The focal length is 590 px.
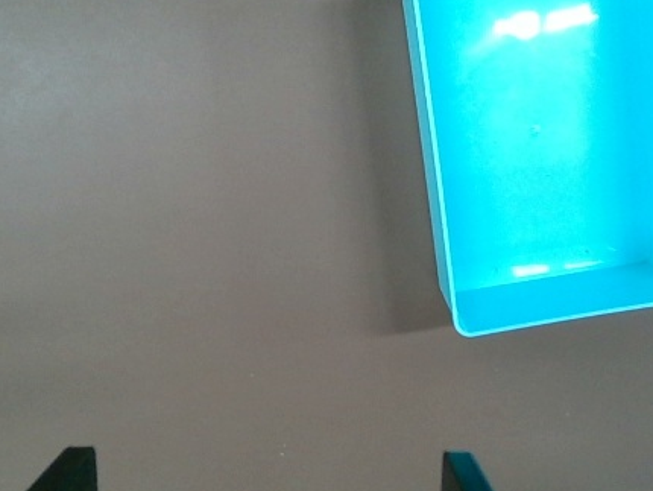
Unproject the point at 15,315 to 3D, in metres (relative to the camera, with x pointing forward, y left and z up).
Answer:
(0.605, 0.326, -0.073)

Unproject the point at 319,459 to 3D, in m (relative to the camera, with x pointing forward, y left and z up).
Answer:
(0.643, 0.008, -0.235)

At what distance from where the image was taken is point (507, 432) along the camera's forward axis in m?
0.644

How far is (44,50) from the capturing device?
56.0 cm

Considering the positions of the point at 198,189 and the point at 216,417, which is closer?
the point at 198,189

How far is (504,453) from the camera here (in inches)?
25.51

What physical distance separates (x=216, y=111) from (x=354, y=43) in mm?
149

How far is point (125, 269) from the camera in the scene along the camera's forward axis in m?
0.600

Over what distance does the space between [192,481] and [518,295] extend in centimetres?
40.3

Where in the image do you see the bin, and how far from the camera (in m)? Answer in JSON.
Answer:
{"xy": [430, 186], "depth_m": 0.558}

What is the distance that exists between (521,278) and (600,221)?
0.324 ft

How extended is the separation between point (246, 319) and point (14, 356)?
0.825ft

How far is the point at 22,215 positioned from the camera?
23.10 inches

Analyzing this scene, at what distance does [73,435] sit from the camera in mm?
631

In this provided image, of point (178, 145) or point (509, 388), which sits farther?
point (509, 388)

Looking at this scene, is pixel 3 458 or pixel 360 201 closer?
pixel 360 201

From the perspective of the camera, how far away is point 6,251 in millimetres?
593

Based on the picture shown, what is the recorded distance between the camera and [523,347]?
62.7 cm
